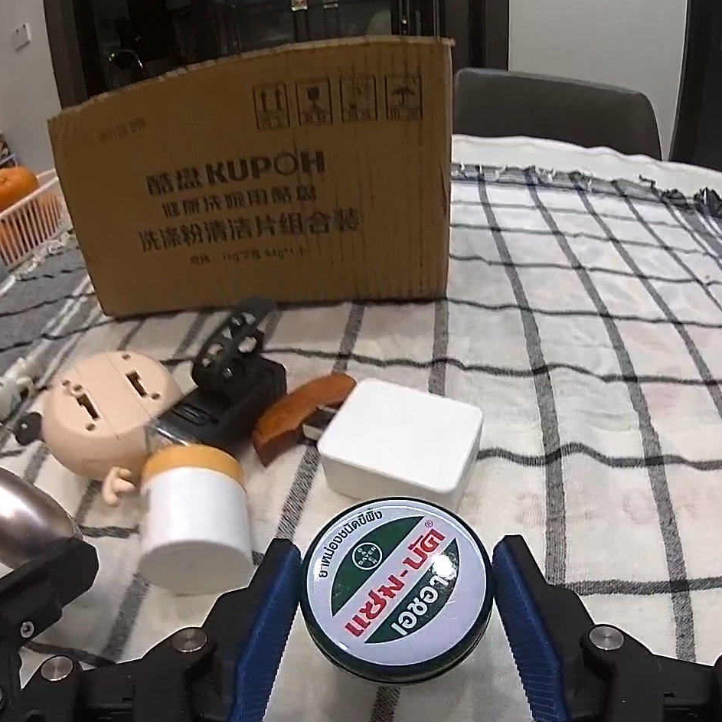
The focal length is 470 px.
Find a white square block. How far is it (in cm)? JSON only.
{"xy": [394, 441], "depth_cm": 17.3}
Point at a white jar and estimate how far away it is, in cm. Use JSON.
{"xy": [194, 527], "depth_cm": 13.3}
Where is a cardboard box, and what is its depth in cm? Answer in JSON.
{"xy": [292, 171], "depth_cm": 20.9}
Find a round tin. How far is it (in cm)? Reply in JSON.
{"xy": [394, 596], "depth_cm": 10.5}
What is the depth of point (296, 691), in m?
0.131
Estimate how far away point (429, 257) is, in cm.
24.6
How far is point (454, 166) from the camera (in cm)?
47.3
